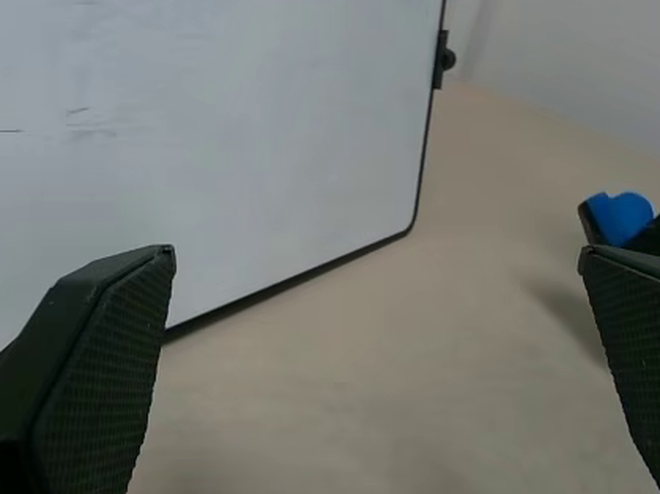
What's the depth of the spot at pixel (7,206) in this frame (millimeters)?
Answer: 153 millimeters
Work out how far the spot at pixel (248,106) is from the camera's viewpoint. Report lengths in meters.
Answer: 0.209 meters
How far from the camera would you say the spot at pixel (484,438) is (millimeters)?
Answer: 212 millimeters
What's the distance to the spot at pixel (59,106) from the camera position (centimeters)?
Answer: 15.6 centimeters
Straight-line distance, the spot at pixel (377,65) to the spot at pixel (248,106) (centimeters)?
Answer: 7.7 centimeters
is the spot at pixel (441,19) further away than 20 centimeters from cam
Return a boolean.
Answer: true
